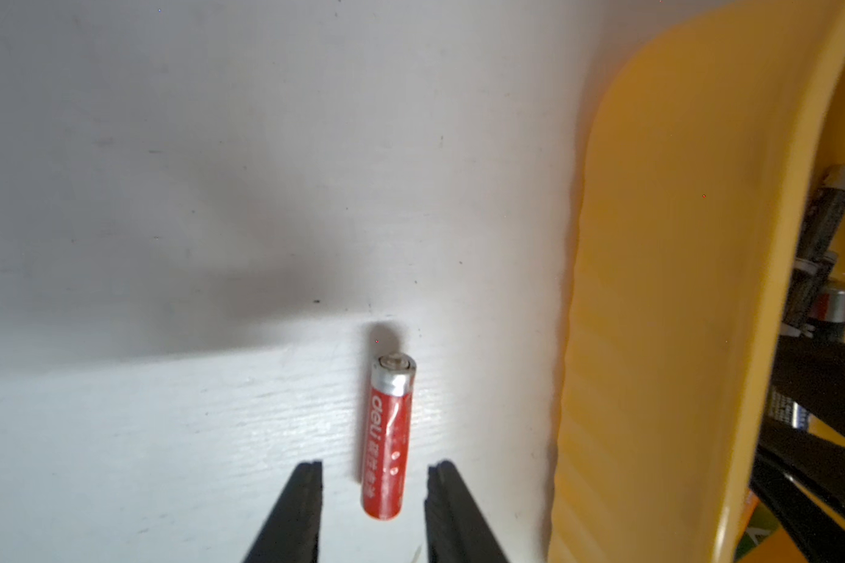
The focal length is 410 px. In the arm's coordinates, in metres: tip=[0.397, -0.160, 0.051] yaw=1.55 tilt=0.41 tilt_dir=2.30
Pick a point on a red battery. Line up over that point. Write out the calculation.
Red battery: at (393, 371)
Spot straight below the gripper: (344, 396)
Error right in the picture ≈ 0.012 m
Error up in the picture ≈ 0.012 m
Picture right, in the arm's axes = (cos(yaw), sin(yaw)) = (cos(1.55), sin(1.55)) = (0.021, 1.000)
Picture up, in the arm's axes = (-sin(yaw), cos(yaw)) = (-1.000, 0.021)
Move = error right × picture right + error up × picture up = 0.012 × (0.021, 1.000) + 0.012 × (-1.000, 0.021) = (-0.012, 0.012) m
Goal = tip + move = (0.397, -0.160) + (-0.012, 0.012) = (0.385, -0.148) m
Length of the move = √((-0.012)² + 0.012²) = 0.017 m
Lined up to begin with (within 0.02 m)? 0.017 < 0.02, so yes
